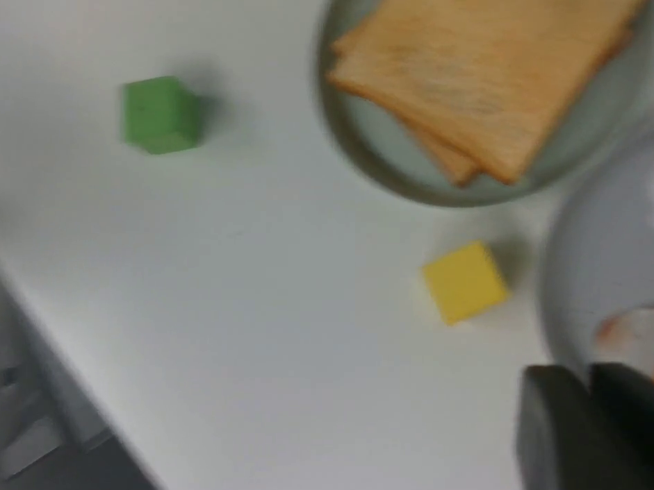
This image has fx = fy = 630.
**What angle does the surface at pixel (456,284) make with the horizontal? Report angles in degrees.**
1

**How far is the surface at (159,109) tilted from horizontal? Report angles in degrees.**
2

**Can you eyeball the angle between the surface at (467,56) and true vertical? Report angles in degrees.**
82

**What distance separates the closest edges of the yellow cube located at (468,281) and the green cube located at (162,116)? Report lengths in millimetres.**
166

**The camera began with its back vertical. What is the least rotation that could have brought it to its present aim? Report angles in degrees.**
75

